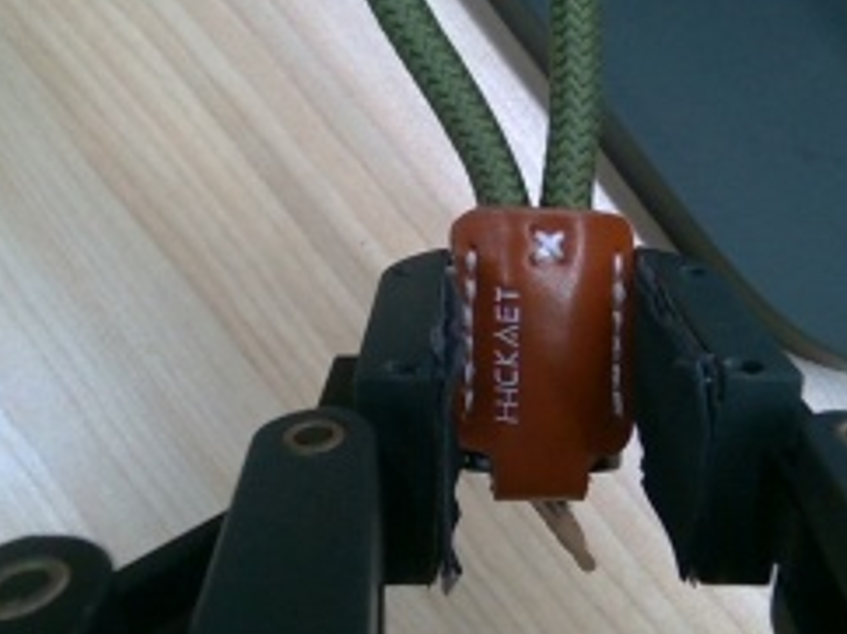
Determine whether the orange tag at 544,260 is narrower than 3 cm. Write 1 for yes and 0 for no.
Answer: 1
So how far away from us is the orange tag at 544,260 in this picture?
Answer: 8.2 cm
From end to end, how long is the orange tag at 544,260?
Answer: 3.2 cm
